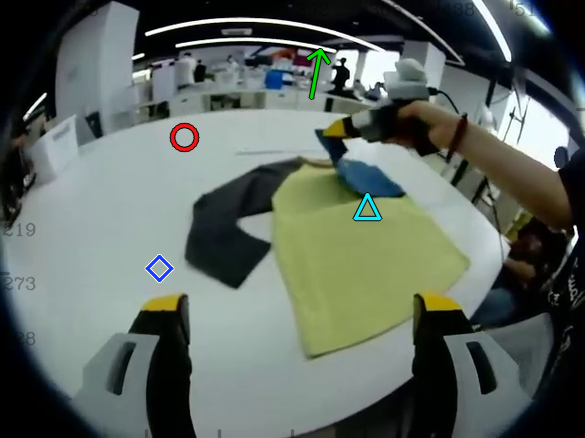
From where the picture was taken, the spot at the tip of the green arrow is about 4185 mm away.
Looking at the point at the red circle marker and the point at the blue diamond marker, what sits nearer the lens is the point at the blue diamond marker.
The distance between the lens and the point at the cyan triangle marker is 372 mm.
